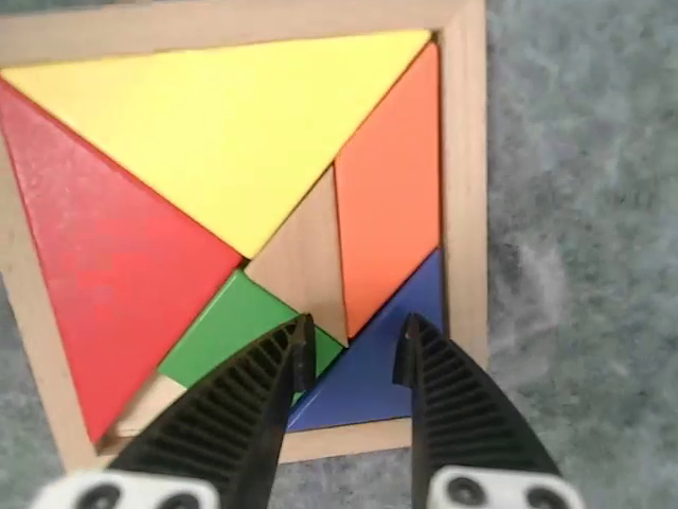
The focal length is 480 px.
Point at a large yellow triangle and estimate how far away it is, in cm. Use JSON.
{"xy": [233, 127], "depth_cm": 11.8}
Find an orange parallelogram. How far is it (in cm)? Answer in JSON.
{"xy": [387, 191], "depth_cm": 12.5}
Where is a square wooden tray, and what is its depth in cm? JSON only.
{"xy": [466, 159], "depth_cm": 12.4}
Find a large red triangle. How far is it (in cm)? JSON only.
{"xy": [95, 265], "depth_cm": 12.4}
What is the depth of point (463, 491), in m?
0.075
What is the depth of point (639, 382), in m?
0.152
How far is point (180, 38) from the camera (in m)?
0.113
